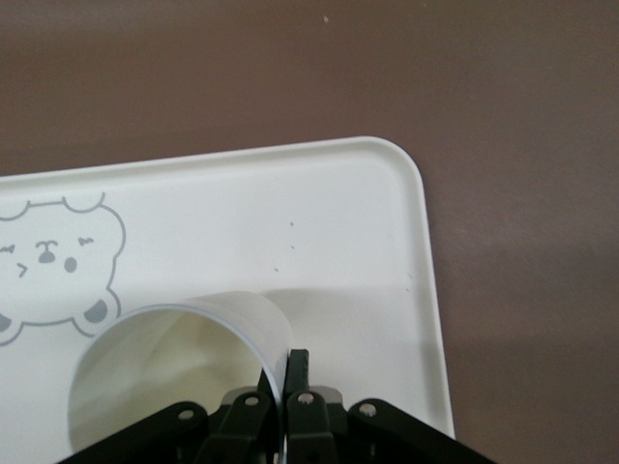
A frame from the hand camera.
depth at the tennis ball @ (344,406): Not in view.
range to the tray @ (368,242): 22.6 cm.
